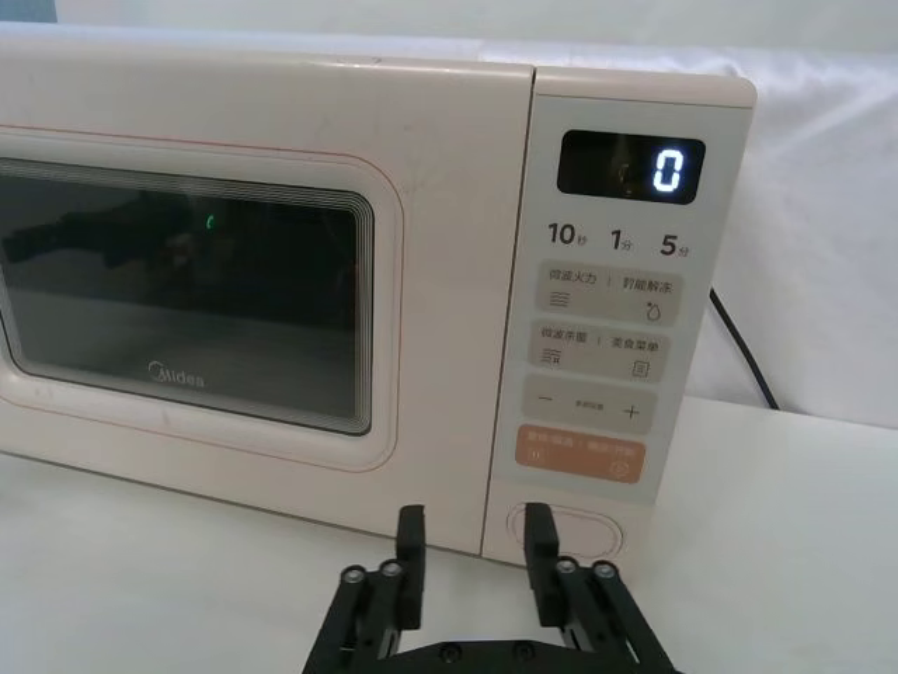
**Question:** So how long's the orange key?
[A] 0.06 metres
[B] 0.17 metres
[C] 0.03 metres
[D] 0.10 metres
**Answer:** A

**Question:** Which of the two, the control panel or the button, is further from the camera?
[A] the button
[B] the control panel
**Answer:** A

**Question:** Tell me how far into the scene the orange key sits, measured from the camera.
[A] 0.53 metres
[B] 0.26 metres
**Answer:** B

